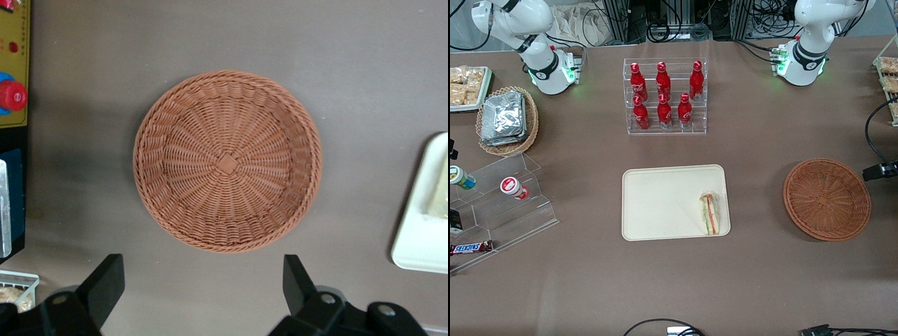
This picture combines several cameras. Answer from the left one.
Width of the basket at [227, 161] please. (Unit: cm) Approx. 29.0 cm.
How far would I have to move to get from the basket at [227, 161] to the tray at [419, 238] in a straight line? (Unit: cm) Approx. 39.2 cm.
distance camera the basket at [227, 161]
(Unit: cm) Approx. 45.9 cm.
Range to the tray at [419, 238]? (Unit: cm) Approx. 50.9 cm.
